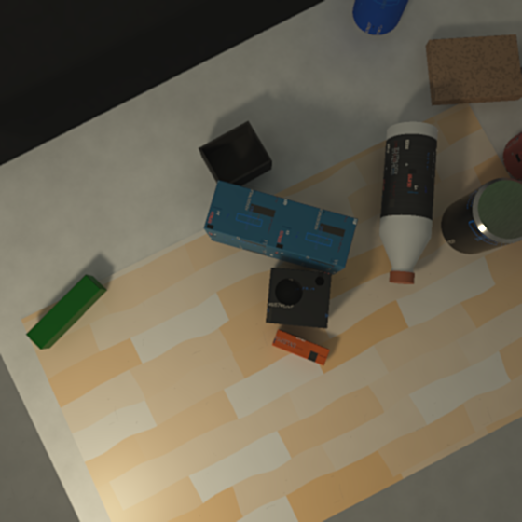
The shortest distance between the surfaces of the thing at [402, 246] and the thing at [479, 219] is 0.022 m.
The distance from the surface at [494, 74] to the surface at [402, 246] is 0.275 m.
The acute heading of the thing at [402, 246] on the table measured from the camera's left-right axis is 84 deg.
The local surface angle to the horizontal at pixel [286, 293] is 0 deg.
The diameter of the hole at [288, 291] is 0.032 m.
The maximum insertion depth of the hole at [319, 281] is 0.017 m.
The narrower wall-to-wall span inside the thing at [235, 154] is 0.056 m.
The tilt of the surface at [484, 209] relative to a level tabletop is 0 deg.
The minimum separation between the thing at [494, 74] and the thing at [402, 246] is 0.051 m.
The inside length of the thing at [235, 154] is 0.068 m.
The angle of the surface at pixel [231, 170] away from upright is 90 deg.
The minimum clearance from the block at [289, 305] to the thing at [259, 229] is 0.006 m.
